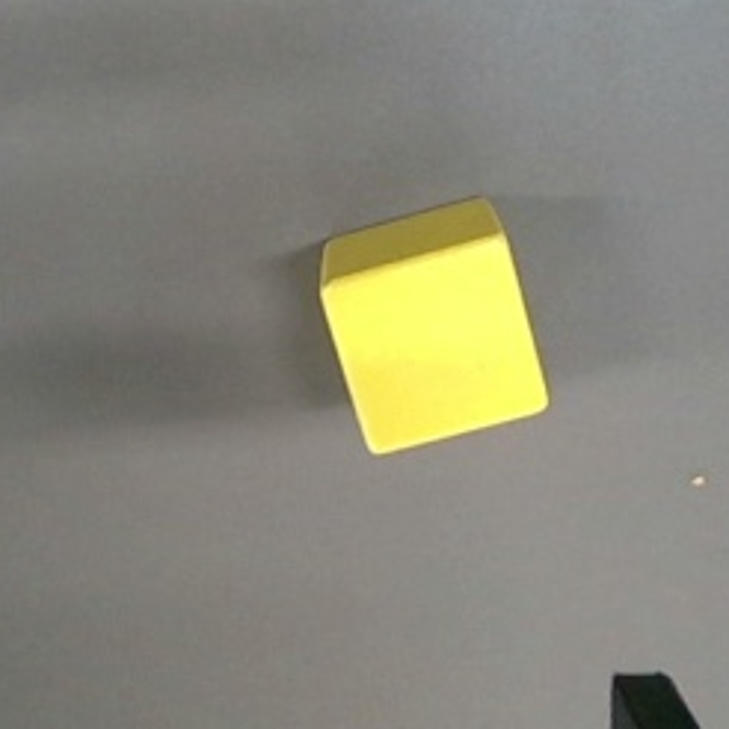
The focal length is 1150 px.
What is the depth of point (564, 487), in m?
0.354
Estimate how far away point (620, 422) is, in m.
0.347
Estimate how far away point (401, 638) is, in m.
0.369
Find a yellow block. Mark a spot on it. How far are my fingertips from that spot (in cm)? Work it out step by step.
Where the fingertips would meet: pixel (275, 697), depth ≈ 16.4 cm
Yellow block: pixel (425, 312), depth ≈ 28.9 cm
Ahead = object depth − fingertip depth = 28.9 − 16.4 = 12.5 cm
Right of the fingertips ≈ 2.9 cm
Down from the fingertips ≈ -5.2 cm
Straight-line distance = √(ahead² + right² + down²) = √(12.5² + 2.9² + (-5.2)²) = 13.8 cm
